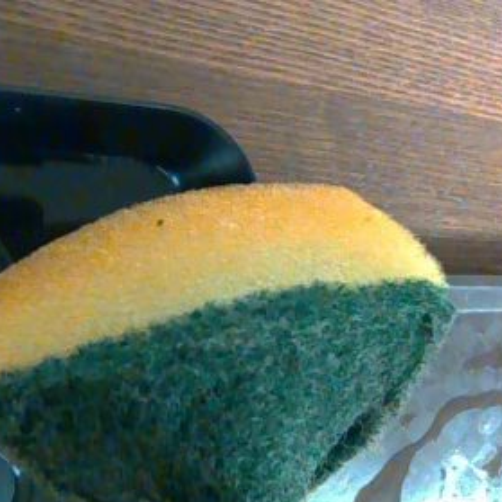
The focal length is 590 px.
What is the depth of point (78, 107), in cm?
13.6
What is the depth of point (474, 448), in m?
0.243
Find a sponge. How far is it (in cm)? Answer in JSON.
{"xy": [188, 357], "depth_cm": 6.6}
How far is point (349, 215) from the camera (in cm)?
7.7
